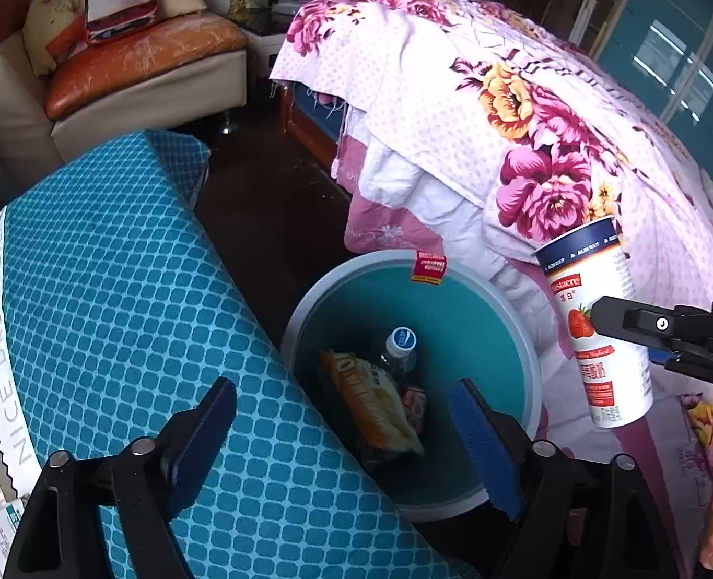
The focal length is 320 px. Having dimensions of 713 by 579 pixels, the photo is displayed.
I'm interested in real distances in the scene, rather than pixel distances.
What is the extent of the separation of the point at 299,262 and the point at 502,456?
2.671 feet

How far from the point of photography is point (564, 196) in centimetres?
28.1

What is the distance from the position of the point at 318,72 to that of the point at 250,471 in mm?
578

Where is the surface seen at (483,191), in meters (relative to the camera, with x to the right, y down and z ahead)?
(0.156, -0.120, 0.358)

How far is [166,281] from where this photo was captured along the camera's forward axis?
18.7 centimetres

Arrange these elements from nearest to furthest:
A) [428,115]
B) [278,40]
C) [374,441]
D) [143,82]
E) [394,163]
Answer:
[374,441] < [428,115] < [394,163] < [143,82] < [278,40]

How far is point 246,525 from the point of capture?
128 millimetres

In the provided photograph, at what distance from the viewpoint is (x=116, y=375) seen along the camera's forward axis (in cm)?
15.1

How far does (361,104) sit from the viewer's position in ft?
1.448

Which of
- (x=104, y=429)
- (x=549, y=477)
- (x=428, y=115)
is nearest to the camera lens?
(x=549, y=477)

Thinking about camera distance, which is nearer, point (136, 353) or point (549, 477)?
point (549, 477)

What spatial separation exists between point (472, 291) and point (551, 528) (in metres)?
0.284

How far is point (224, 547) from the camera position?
0.389 ft

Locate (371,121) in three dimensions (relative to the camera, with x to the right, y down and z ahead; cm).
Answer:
(2.3, -23.6, 41.0)

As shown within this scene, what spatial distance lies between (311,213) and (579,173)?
769 mm

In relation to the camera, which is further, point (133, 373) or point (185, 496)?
point (133, 373)

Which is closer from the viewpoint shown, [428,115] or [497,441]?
[497,441]

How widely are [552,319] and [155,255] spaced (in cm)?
42.7

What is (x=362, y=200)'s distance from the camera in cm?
48.7

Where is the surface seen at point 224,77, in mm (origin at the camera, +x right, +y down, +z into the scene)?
(-401, -673, 786)

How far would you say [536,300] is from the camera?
1.244 ft

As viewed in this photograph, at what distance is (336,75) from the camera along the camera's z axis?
0.452 m

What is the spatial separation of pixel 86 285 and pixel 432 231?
46.1 centimetres
